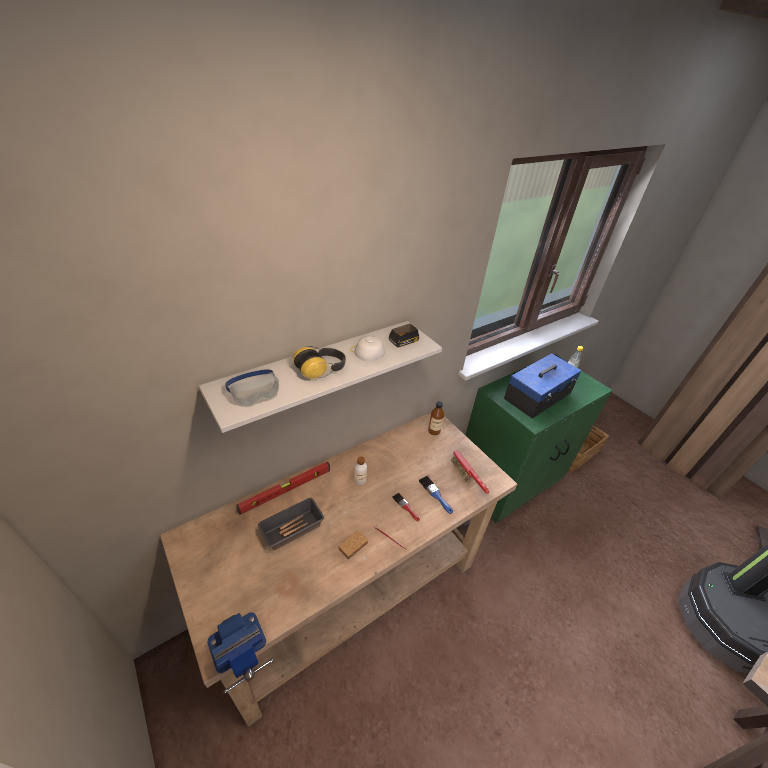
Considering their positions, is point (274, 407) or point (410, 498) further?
point (410, 498)

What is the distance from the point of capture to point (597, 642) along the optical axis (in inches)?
91.50

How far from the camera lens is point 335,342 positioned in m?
1.678

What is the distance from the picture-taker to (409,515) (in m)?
1.864

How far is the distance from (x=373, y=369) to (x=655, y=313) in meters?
3.088

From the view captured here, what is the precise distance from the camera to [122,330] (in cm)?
118.7

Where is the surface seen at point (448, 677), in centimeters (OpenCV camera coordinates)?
(33.4, 151.9, 214.9)

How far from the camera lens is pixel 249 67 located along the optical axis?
101.0 centimetres

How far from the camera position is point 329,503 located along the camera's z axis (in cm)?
188.4

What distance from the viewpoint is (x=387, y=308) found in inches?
68.35

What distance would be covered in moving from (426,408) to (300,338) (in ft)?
3.333

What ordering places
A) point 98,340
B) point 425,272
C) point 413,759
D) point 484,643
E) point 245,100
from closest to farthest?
point 245,100, point 98,340, point 425,272, point 413,759, point 484,643

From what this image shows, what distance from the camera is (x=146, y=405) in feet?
4.465

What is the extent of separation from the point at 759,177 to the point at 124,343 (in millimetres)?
3750

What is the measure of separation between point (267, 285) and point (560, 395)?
1854 mm

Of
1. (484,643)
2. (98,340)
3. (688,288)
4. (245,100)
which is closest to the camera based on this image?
(245,100)

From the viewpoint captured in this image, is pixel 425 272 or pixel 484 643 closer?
pixel 425 272

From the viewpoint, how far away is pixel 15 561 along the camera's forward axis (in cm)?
127.5

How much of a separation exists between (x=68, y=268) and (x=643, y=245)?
122.00 inches

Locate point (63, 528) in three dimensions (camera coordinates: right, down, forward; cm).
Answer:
(-111.5, 50.3, 144.6)

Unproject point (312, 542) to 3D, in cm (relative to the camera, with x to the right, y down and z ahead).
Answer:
(-29.9, 66.2, 173.5)

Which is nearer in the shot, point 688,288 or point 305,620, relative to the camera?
point 305,620

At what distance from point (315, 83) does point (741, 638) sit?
10.203 ft
